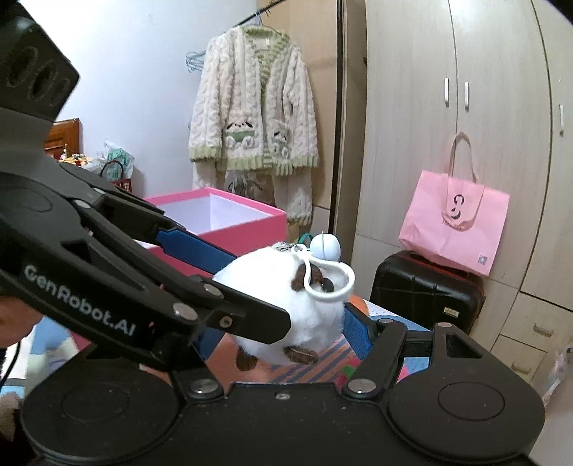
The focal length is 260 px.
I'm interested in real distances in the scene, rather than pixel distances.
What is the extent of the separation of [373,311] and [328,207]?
992 millimetres

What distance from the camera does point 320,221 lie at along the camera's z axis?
51.94 inches

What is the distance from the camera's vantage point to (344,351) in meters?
0.26

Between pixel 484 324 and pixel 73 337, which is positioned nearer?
pixel 73 337

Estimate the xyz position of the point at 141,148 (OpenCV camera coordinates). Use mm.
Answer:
(-799, -570, 1289)

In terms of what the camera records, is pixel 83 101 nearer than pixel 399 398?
No

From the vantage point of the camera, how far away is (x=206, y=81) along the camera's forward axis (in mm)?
841

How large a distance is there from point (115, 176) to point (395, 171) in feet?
4.29

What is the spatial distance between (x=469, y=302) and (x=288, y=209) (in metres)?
0.92

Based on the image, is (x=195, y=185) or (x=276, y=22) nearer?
(x=195, y=185)

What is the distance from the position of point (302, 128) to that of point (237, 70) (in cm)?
37.5

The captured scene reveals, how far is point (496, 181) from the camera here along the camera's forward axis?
2.049 feet

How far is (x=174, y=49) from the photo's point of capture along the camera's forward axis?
115.1cm

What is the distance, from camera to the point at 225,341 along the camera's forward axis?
0.888 ft

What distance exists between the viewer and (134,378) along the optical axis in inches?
2.13

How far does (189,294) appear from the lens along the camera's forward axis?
8.3 centimetres

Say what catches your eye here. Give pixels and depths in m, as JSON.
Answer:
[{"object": "knitted cardigan", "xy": [254, 118], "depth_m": 0.954}]

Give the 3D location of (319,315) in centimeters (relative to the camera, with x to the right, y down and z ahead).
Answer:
(1.7, 3.1, 12.2)
